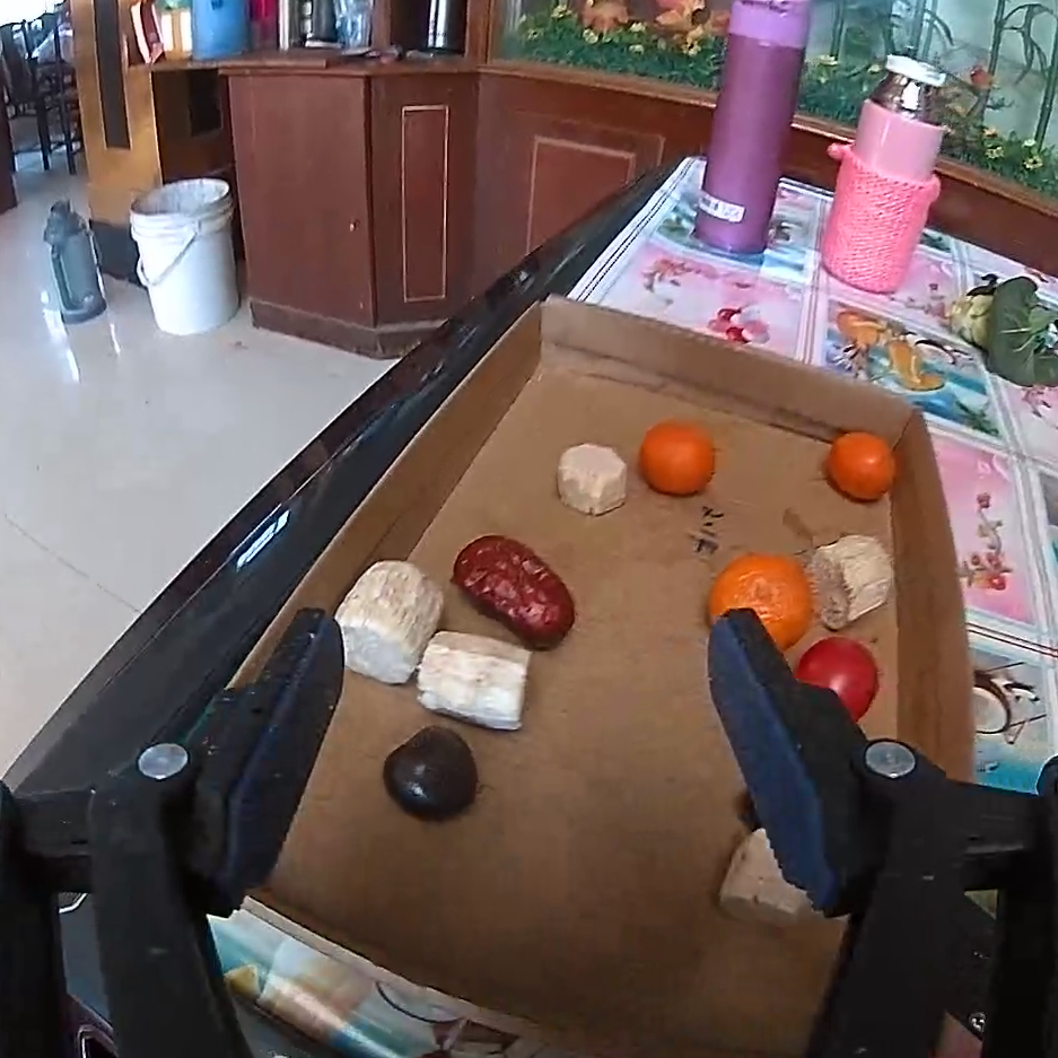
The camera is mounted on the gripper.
- What's the range from the camera to the pale cut chunks at (391, 620) in cm? No need to be exact.
- Approx. 20 cm
- check: width of the pale cut chunks at (391, 620) < 1 cm? Write 1 for yes and 0 for no.
- 0
- The dark chestnut at (430, 772) or the cardboard tray at (944, 569): which one is farther away from the camera?
- The cardboard tray
- If you measured the wrinkled red date at (515, 588) with a tape, what would you get along its longest side in cm? No need to be exact.
- Approx. 5 cm
